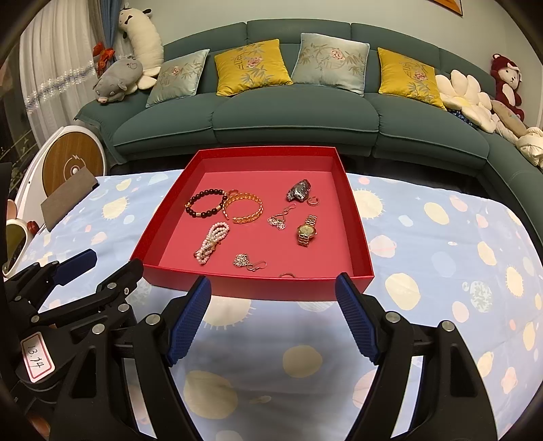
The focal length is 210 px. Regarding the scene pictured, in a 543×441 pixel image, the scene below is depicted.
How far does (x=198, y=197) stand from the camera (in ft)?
1.043

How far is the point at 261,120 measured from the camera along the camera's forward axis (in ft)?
2.519

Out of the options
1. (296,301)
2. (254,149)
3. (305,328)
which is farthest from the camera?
(254,149)

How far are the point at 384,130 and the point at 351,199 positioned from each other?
0.677 m

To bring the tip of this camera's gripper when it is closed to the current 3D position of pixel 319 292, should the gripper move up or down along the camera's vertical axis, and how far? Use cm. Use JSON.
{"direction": "down", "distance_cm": 2.9}

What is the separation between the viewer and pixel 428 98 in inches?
29.72

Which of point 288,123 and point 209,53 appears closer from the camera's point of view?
point 288,123

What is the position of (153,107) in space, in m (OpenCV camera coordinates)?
(-0.727, -0.695, 0.998)

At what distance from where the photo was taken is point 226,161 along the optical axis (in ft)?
1.168

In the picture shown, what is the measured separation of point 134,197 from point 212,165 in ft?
0.562

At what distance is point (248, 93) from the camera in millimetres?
906

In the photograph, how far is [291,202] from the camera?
11.95 inches

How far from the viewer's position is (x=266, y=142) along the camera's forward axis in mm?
836

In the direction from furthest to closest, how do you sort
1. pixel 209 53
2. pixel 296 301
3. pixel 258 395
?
pixel 209 53 → pixel 296 301 → pixel 258 395

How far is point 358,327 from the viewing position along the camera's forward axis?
77 millimetres

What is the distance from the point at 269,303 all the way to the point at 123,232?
0.870 feet

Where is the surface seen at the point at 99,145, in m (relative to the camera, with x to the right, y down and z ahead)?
(-1.036, -0.449, 0.878)

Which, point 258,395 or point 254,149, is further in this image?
point 254,149

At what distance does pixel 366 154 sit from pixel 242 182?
0.728 meters

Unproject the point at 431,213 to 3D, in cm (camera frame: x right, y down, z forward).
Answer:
(25.8, -1.1, 26.5)

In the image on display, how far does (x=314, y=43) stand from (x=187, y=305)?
134.9 cm

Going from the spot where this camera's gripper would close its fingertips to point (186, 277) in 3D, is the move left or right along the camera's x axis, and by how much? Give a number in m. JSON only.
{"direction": "left", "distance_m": 0.081}

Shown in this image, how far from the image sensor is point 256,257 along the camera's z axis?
0.239 m

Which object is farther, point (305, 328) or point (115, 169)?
point (115, 169)

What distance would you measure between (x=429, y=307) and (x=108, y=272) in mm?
416

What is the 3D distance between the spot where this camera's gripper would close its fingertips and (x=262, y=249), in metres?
0.118

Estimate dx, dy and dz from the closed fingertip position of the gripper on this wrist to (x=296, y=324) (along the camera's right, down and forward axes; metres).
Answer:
(0.022, 0.062, 0.050)
